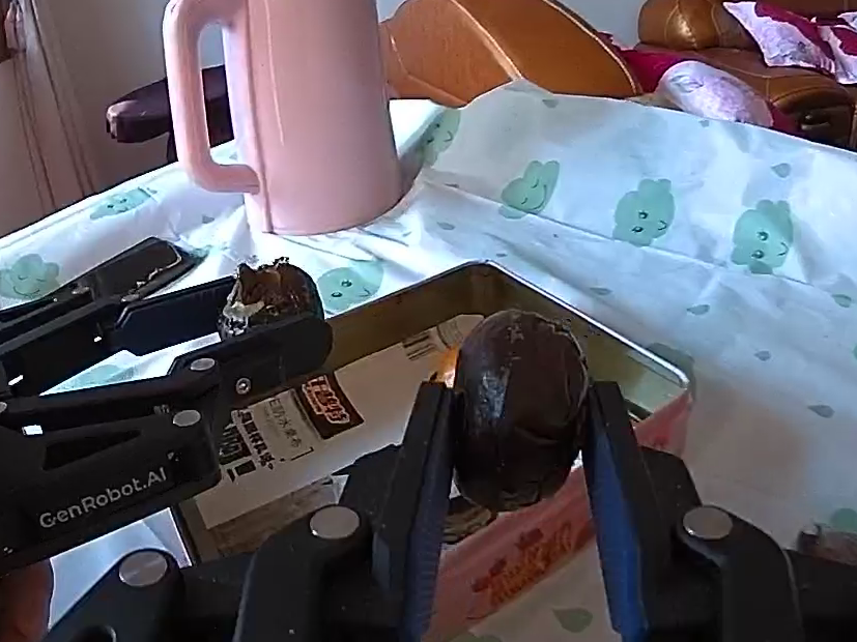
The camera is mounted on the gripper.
in the picture, is the pink kettle near (300, 21) down or up relative to the dark fruit near (518, 381)?
A. up B. down
-> A
Which way, closer to the camera or farther from it, must the pink kettle near (300, 21) be carried to arrive at the dark fruit near (518, 381)?
A. closer B. farther
-> A
The pink kettle near (300, 21) is fixed in place; which horizontal direction should the dark fruit near (518, 381) be shifted to reach it?
A. left B. right
-> A
Please say whether the dark fruit near (518, 381) is too wide for gripper fingers that open to 10 millimeters.
A. No B. Yes
-> B
